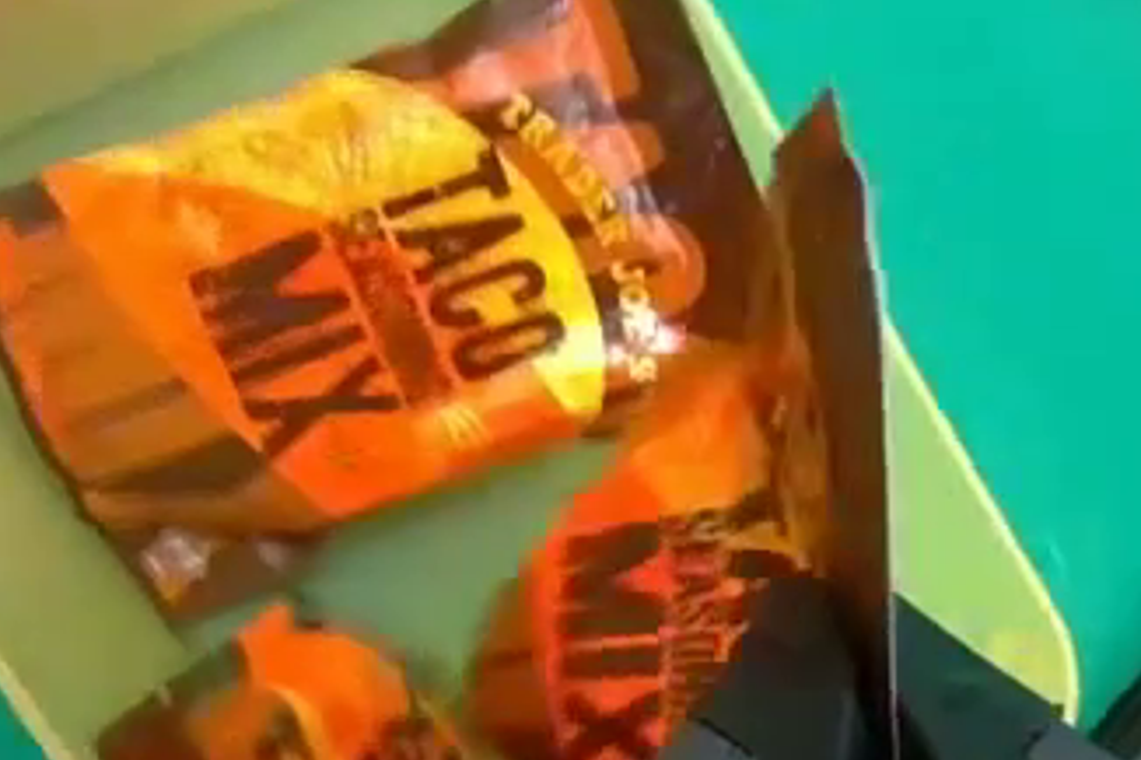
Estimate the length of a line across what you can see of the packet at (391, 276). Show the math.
Real span ≈ 11.7 cm
Edges: (33, 431), (730, 130)
Apparent span = √((730 - 33)² + (431 - 130)²) = 759 px
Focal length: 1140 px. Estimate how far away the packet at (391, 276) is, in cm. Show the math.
Depth = focal length × real span / apparent span = 1140 × 11.7 / 759 = 17.6 cm
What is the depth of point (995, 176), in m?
0.27
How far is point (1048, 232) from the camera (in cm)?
27.0
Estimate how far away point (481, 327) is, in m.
0.19
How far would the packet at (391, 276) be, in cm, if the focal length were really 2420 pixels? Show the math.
Depth = focal length × real span / apparent span = 2420 × 11.7 / 759 = 37.3 cm
